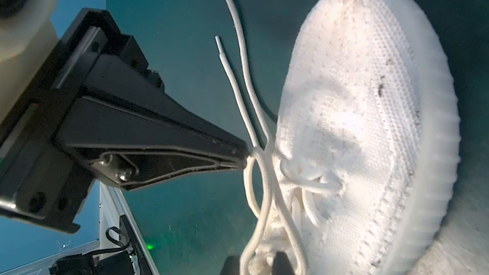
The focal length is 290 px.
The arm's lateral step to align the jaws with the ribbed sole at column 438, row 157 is 7.9 cm to the right.
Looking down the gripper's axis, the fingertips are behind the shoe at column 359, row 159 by 4.6 cm.
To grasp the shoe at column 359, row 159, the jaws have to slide right.
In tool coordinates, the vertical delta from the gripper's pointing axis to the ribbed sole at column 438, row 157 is 1.5 cm up.
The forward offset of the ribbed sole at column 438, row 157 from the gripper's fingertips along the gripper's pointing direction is 3.6 cm.
